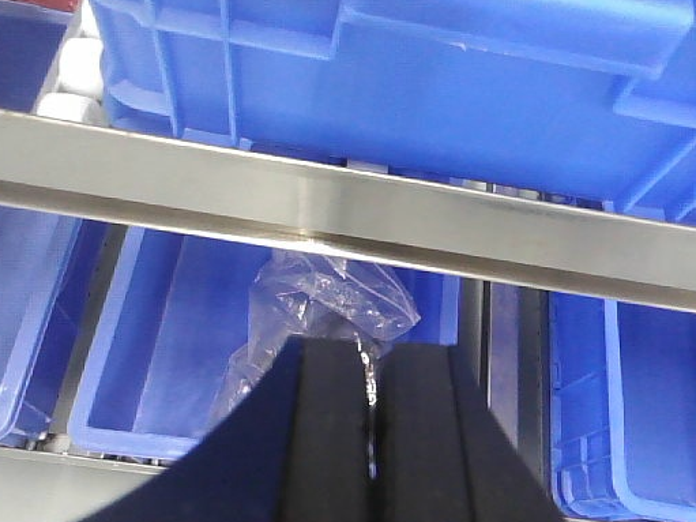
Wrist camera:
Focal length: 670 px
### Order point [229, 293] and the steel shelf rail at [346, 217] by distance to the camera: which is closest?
the steel shelf rail at [346, 217]

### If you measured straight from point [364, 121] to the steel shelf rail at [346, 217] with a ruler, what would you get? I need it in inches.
2.4 inches

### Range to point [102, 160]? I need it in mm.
328 millimeters

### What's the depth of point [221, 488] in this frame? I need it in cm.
7.7 centimeters

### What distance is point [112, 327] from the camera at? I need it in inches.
25.4 inches

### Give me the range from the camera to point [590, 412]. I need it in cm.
70.1 centimeters

